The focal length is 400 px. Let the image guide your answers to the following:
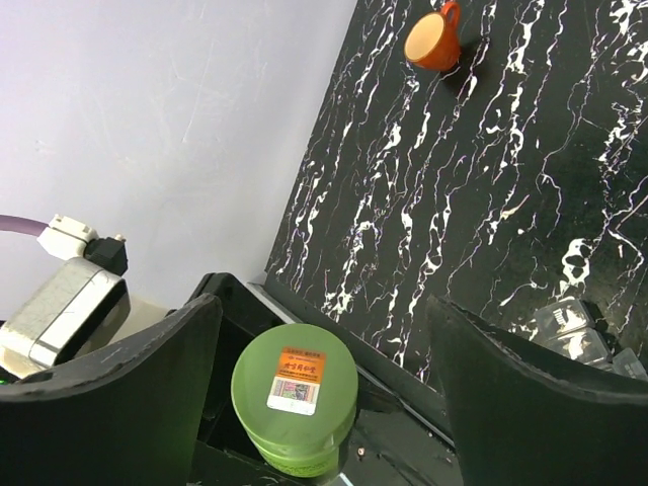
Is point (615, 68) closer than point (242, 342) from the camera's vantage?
No

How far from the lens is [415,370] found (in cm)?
46.6

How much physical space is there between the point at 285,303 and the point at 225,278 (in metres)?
0.513

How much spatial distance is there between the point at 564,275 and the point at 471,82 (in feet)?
0.900

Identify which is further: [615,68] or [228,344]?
[615,68]

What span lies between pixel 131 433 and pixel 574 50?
0.500 meters

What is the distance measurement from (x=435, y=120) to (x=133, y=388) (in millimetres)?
524

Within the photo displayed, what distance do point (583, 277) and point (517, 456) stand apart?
32.7 centimetres

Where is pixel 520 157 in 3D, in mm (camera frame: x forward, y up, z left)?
(423, 96, -207)

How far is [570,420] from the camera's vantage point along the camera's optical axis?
0.218 feet

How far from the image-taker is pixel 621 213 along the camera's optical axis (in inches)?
13.36

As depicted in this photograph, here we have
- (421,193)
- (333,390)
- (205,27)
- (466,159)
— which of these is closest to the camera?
(333,390)

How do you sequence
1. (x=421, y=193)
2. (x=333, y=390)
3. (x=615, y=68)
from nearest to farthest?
(x=333, y=390)
(x=615, y=68)
(x=421, y=193)

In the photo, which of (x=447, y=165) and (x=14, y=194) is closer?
(x=447, y=165)

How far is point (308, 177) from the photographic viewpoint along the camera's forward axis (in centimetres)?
74.8

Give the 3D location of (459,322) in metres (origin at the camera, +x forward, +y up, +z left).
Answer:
(0.114, -0.022, -0.038)

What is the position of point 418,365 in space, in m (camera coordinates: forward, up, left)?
(0.465, -0.138, -0.106)

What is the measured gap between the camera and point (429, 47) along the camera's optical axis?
1.623 feet

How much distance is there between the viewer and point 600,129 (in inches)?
14.45

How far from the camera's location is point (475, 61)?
0.501m

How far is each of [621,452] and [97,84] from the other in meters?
0.730

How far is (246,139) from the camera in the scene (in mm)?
748

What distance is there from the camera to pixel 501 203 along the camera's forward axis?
0.429 metres
